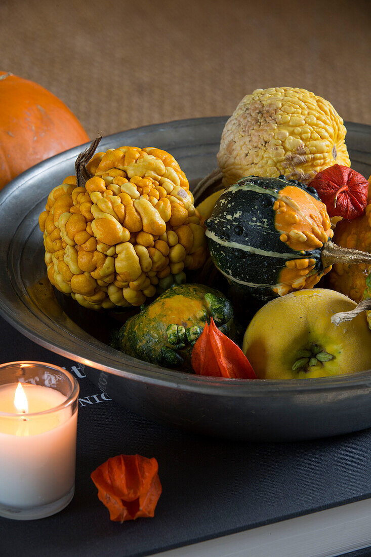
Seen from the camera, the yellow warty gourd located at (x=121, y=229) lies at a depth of 0.540 m.
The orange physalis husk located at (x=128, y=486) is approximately 0.040 m in width.
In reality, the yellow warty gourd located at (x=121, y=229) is 0.110 m wide.
